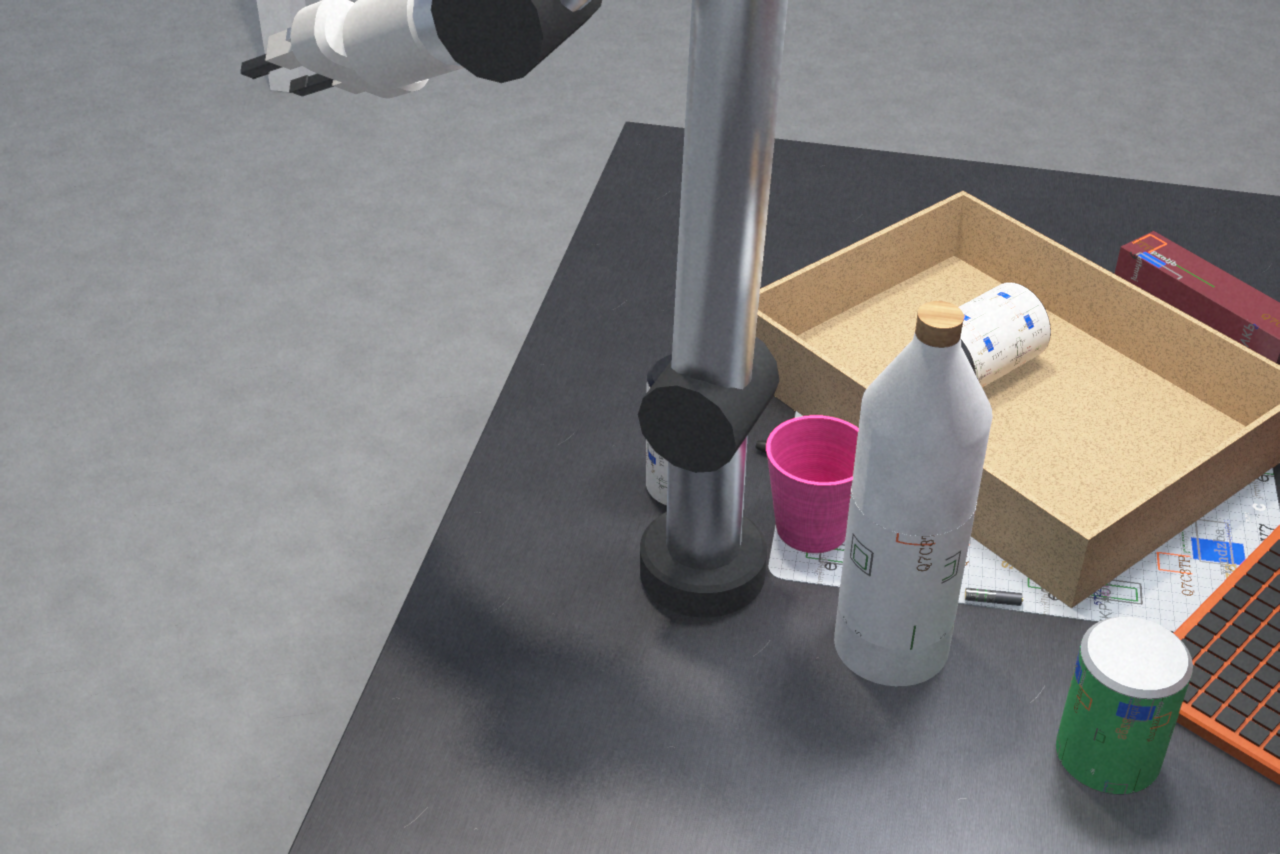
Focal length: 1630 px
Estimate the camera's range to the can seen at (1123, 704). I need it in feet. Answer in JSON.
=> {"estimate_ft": 3.6}
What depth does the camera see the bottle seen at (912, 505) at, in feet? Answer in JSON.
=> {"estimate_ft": 3.6}
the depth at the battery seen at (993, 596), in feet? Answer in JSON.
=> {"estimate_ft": 4.2}
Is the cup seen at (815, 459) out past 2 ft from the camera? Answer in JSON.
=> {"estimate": true}
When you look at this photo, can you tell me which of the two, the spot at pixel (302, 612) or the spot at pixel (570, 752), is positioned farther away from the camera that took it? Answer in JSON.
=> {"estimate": "spot at pixel (302, 612)"}
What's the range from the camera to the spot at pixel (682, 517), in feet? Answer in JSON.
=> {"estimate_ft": 4.1}
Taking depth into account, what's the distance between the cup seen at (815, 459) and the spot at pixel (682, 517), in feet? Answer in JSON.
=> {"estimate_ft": 0.5}
